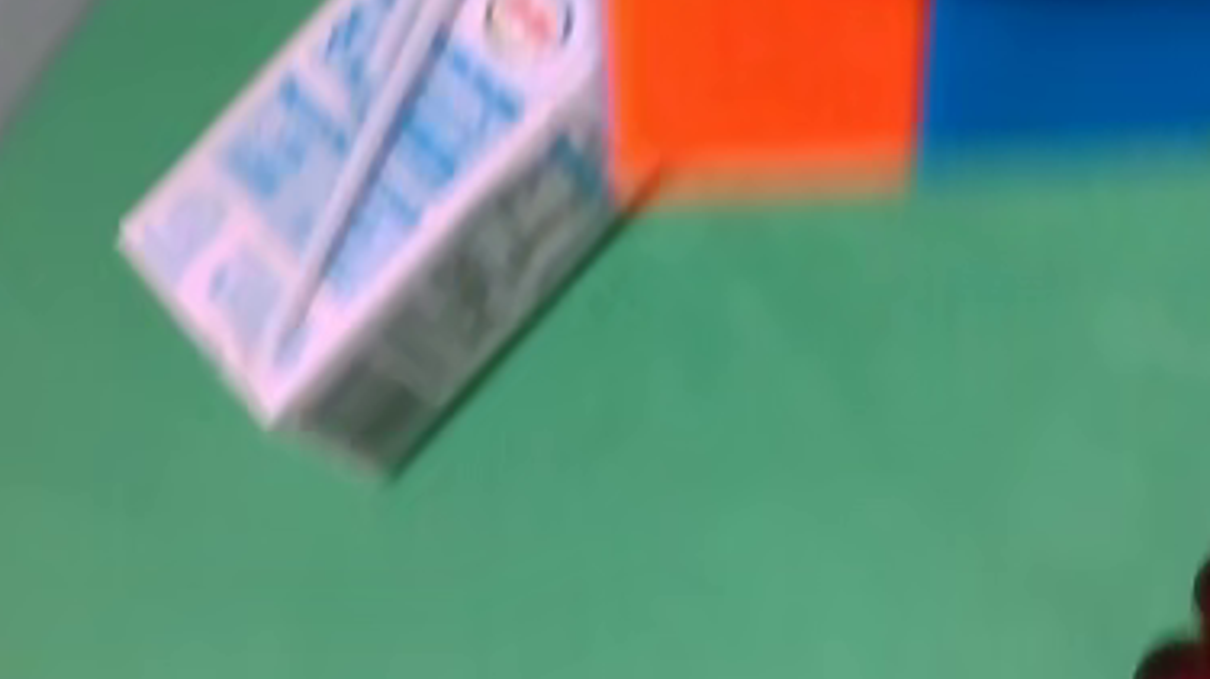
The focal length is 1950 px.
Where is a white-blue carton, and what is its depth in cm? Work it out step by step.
Position in the image: (397, 188)
Endpoints: (279, 55), (545, 299)
Span in the image = sqrt((545 - 279)**2 + (299 - 55)**2) = 361 px
True span ~ 7.4 cm
Depth = focal length * true span / span in the image = 1950 * 7.4 / 361 = 40.0 cm
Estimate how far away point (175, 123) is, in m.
0.465
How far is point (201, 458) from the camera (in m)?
0.424
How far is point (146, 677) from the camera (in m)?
0.410
